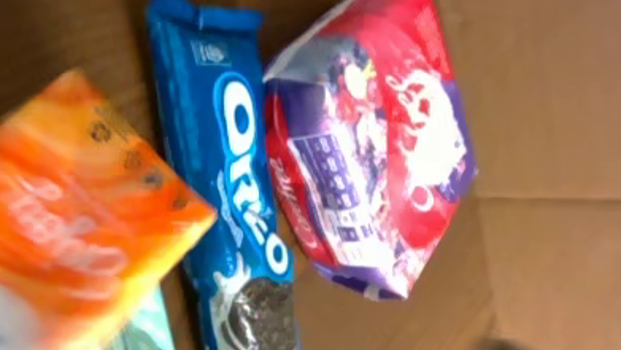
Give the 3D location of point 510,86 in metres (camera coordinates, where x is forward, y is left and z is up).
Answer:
(0.429, -0.157, 0.069)

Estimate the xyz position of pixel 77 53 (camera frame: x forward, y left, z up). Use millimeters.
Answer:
(185, 86, 45)

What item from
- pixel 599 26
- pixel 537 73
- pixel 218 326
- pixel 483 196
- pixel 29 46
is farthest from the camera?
pixel 483 196

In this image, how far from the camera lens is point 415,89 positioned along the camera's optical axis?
250 millimetres

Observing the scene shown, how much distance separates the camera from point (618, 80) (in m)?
0.393

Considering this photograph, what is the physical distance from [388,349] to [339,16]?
0.726 ft

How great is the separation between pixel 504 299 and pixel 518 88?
20.2 centimetres

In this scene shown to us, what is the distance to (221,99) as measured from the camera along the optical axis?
0.199m

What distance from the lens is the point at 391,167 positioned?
0.243 m

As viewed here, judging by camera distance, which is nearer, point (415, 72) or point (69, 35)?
point (69, 35)

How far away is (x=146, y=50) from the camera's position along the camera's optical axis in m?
0.208

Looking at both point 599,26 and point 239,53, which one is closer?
point 239,53

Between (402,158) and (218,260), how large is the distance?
10.2 cm

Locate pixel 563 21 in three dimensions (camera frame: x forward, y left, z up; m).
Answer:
(0.395, -0.180, 0.109)

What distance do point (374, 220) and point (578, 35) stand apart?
25.4cm

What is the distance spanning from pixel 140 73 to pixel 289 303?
0.115 metres

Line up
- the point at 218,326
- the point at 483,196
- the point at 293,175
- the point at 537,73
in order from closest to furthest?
1. the point at 218,326
2. the point at 293,175
3. the point at 537,73
4. the point at 483,196

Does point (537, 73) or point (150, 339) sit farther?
point (537, 73)

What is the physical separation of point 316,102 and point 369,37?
0.141 ft

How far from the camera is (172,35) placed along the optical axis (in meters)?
0.190

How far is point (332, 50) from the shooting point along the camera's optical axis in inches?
8.80

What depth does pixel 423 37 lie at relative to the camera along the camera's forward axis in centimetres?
26.1

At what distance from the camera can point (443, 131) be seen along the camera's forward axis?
26.8 centimetres
